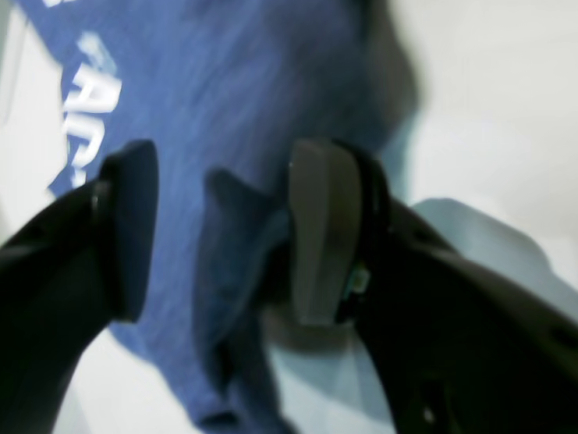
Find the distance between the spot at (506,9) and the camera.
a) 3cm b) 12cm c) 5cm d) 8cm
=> b
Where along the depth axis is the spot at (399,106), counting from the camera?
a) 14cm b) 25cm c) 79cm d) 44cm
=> a
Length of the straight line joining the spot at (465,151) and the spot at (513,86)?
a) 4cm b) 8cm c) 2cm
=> c
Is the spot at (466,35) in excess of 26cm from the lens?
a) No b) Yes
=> a
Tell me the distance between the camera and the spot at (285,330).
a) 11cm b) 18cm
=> b
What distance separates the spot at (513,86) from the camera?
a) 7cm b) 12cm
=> b
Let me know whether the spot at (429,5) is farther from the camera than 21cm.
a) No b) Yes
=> a
